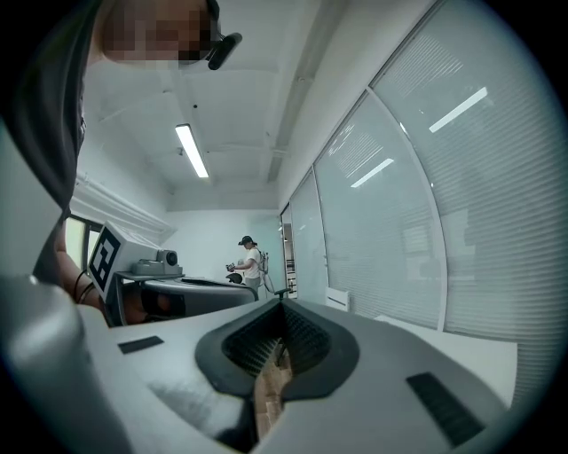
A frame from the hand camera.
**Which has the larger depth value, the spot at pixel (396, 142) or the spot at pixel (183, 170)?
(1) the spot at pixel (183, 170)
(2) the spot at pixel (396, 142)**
(1) the spot at pixel (183, 170)

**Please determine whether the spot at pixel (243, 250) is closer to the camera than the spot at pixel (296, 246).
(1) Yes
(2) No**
(2) No

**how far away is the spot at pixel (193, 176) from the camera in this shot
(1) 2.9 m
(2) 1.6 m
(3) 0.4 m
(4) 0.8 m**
(1) 2.9 m

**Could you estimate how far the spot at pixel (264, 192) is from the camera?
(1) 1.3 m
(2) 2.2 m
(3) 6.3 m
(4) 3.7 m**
(4) 3.7 m

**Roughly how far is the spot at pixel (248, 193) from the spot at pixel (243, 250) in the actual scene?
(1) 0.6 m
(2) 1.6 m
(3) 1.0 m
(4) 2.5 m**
(2) 1.6 m

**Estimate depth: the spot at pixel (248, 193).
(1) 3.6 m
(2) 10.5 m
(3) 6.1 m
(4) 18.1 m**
(1) 3.6 m

